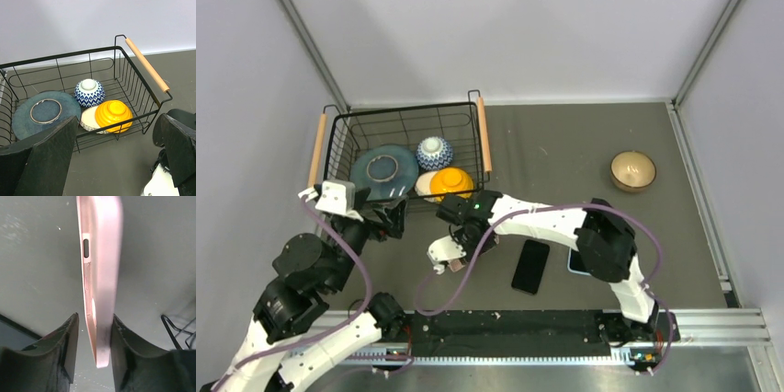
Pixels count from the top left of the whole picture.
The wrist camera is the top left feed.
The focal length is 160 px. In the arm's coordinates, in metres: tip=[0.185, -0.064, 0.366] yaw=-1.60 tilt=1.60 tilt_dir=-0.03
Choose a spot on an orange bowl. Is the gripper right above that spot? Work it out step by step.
Orange bowl: pixel (113, 115)
Spot straight below the gripper: (109, 195)
Gap right in the image ~ 0.002 m
Gap up in the image ~ 0.198 m
Image right, in the arm's axes = (cos(yaw), sin(yaw)) = (cos(-1.60), sin(-1.60)) = (-0.029, -1.000)
Image up, in the arm's axes = (-sin(yaw), cos(yaw)) = (1.000, -0.029)
Move = gap right * image right + gap up * image up = 0.002 * (-0.029, -1.000) + 0.198 * (1.000, -0.029) = (0.198, -0.008) m
Goal = tip + move = (0.185, -0.064) + (0.198, -0.008) = (0.383, -0.072) m
Length of the move = sqrt(0.198**2 + (-0.008)**2) = 0.198 m
Lined up (within 0.02 m)? 0.198 >= 0.02, so no
